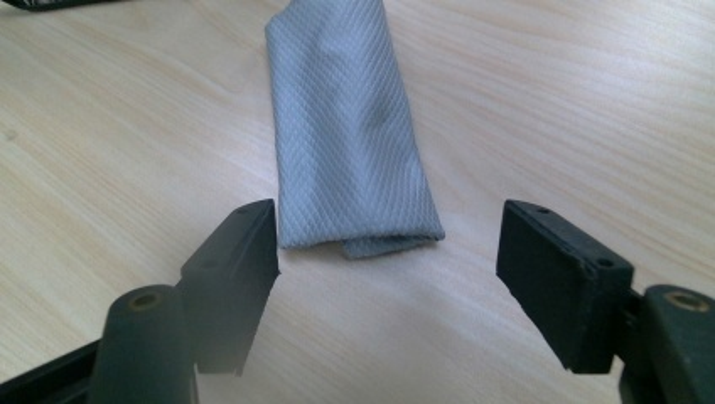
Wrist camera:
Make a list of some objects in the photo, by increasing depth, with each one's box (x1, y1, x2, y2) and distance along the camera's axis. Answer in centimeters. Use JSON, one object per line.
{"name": "black plastic object", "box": [88, 286, 197, 404], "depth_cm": 6.4}
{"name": "black plastic object", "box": [0, 342, 99, 404], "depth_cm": 7.0}
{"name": "black plastic object", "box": [177, 200, 280, 374], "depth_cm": 8.2}
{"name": "black plastic object", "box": [497, 200, 634, 374], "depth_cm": 8.7}
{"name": "gray folded cloth", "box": [266, 0, 445, 258], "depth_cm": 14.8}

